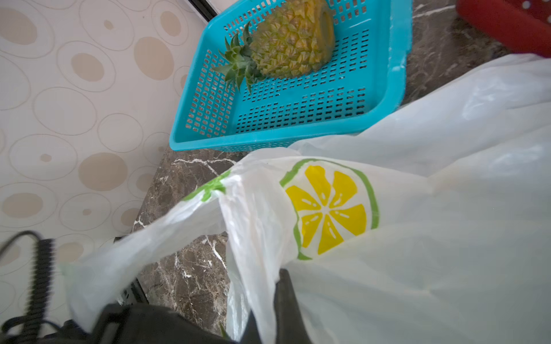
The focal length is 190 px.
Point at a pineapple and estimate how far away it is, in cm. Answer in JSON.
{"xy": [287, 49], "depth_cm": 28.0}
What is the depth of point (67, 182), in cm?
49.0
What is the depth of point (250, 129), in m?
0.390
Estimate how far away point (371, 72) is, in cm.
27.8
